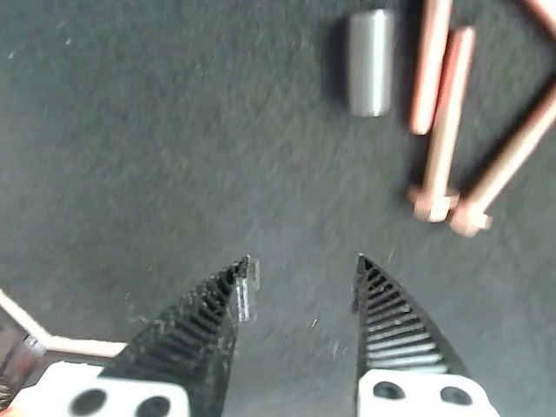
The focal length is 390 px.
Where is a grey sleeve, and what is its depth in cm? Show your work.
Location: (369, 62)
Endpoints: (346, 62), (392, 64)
Size in the image = sqrt((392 - 346)**2 + (64 - 62)**2) = 46 px
Actual size ~ 1.7 cm
Depth = focal length * actual size / size in the image = 390 * 1.7 / 46 = 14.4 cm
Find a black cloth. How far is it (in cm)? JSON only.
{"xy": [131, 131], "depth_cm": 17.7}
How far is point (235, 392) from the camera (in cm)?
25.7
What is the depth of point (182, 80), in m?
0.165
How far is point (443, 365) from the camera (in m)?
0.083
